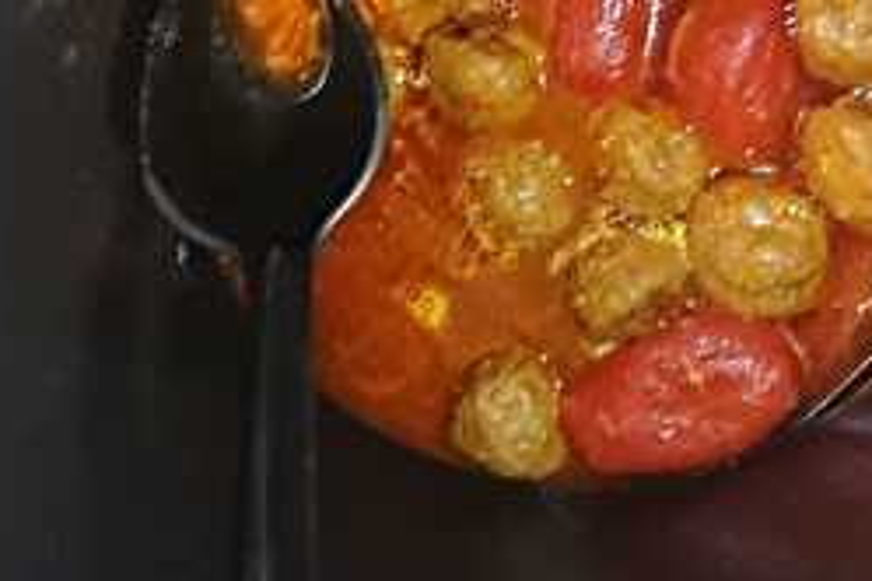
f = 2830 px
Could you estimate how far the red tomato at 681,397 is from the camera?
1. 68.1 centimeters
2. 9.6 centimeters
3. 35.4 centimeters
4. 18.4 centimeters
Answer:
1.
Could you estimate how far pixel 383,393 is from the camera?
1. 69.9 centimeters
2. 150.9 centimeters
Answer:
1.
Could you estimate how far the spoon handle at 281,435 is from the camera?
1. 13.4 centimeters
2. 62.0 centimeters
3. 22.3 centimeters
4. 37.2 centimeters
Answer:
2.
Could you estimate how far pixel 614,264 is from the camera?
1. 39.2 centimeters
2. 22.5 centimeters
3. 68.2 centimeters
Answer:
3.
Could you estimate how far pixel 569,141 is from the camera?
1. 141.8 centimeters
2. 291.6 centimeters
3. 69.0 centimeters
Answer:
3.
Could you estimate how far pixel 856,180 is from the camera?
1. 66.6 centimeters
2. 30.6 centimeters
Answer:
1.
